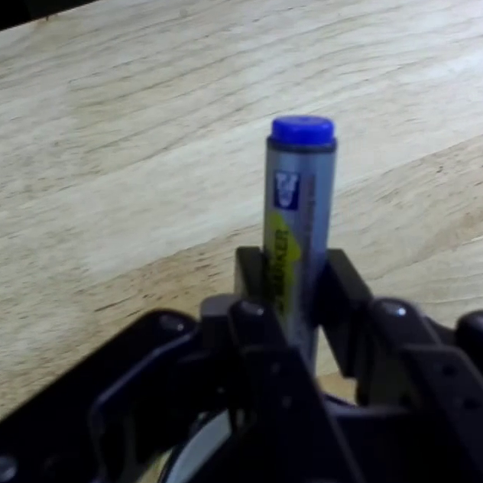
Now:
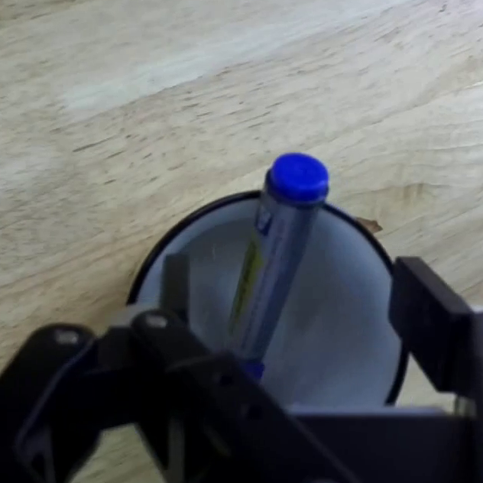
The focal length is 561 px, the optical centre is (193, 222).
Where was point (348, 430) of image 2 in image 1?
on the gripper
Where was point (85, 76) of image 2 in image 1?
[107, 241]
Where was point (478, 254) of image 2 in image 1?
hidden
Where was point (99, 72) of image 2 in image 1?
[120, 238]
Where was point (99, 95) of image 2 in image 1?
[120, 259]
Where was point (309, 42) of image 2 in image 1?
hidden
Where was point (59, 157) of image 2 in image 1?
[82, 316]
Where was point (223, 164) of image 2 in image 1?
hidden
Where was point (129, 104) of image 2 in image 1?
[147, 266]
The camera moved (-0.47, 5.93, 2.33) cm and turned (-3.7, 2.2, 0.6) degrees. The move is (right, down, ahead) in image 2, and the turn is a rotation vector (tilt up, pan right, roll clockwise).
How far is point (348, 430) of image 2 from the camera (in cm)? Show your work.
Same point in image 1: it moves with the camera, so can't triangulate
Depth by eye ≈ 9.2 cm
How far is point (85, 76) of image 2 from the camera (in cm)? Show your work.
Same point in image 1: (107, 241)
Lens distortion: small
With the camera's turn undone = (107, 241) rotated by (3.7, -2.2, -0.6) degrees = (85, 206)
Parallax in y = 206 - 76 = 130 px
Pixels from centre = 206 - 222 = -16 px
Depth = (focal length × move down - pixels from centre × move ahead) / parallax = (561 × 5.93 - (-16) × 2.33) / 130 = (3326.73 - (-37.28)) / 130 = 3364.01 / 130 = 25.9 cm
